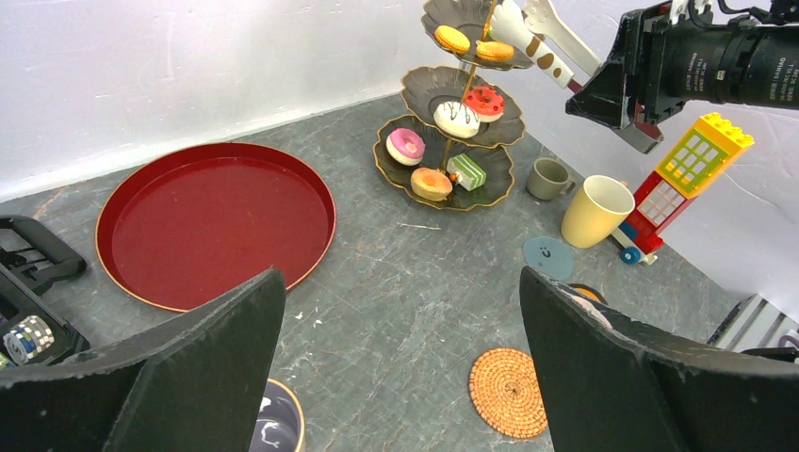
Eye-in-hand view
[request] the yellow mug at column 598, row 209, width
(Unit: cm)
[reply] 7.7 cm.
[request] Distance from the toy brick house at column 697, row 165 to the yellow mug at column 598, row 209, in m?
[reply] 0.136 m.
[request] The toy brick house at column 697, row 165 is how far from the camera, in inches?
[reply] 21.6 in.
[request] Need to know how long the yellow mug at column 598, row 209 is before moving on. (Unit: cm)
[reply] 12.1 cm.
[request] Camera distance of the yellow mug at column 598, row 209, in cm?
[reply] 59.4 cm.
